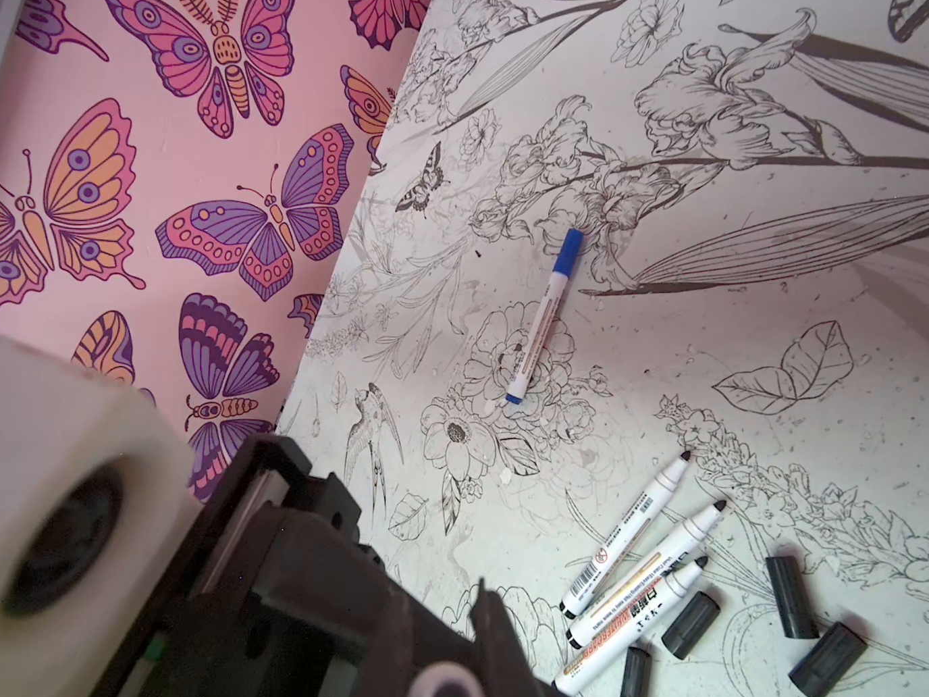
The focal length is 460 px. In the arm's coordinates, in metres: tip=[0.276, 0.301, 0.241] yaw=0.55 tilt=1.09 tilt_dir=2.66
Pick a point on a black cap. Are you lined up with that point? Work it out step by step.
Black cap: at (838, 648)
Spot straight below the gripper: (436, 620)
Offset right in the image ≈ 0.039 m
Offset up in the image ≈ -0.024 m
Image right, in the arm's axes = (cos(yaw), sin(yaw)) = (cos(0.55), sin(0.55)) = (0.853, 0.523)
Image up, in the arm's axes = (-sin(yaw), cos(yaw)) = (-0.523, 0.853)
Move = offset right × image right + offset up × image up = 0.039 × (0.853, 0.523) + (-0.024) × (-0.523, 0.853) = (0.046, 0.000) m
Target = tip + move = (0.276, 0.301) + (0.046, 0.000) = (0.322, 0.301) m
Distance to move = √(0.046² + 0.000²) = 0.046 m
Lined up (within 0.02 m)? 0.046 ≥ 0.02, so no
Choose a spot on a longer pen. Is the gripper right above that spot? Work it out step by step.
Longer pen: at (690, 532)
Spot straight below the gripper: (436, 620)
Offset right in the image ≈ -0.014 m, ignoring height (the point only appears right of the landing spot because of the viewpoint)
Offset up in the image ≈ 0.024 m
Image right, in the arm's axes = (cos(yaw), sin(yaw)) = (cos(0.55), sin(0.55)) = (0.853, 0.523)
Image up, in the arm's axes = (-sin(yaw), cos(yaw)) = (-0.523, 0.853)
Move = offset right × image right + offset up × image up = -0.014 × (0.853, 0.523) + 0.024 × (-0.523, 0.853) = (-0.024, 0.013) m
Target = tip + move = (0.276, 0.301) + (-0.024, 0.013) = (0.252, 0.314) m
Distance to move = √((-0.024)² + 0.013²) = 0.027 m
Lined up (within 0.02 m)? 0.027 ≥ 0.02, so no
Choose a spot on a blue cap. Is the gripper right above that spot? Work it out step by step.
Blue cap: at (568, 256)
Spot straight below the gripper: (436, 620)
Offset right in the image ≈ -0.062 m, ignoring height (the point only appears right of the landing spot because of the viewpoint)
Offset up in the image ≈ 0.217 m
Image right, in the arm's axes = (cos(yaw), sin(yaw)) = (cos(0.55), sin(0.55)) = (0.853, 0.523)
Image up, in the arm's axes = (-sin(yaw), cos(yaw)) = (-0.523, 0.853)
Move = offset right × image right + offset up × image up = -0.062 × (0.853, 0.523) + 0.217 × (-0.523, 0.853) = (-0.166, 0.153) m
Target = tip + move = (0.276, 0.301) + (-0.166, 0.153) = (0.110, 0.454) m
Distance to move = √((-0.166)² + 0.153²) = 0.226 m
Lined up (within 0.02 m)? 0.226 ≥ 0.02, so no
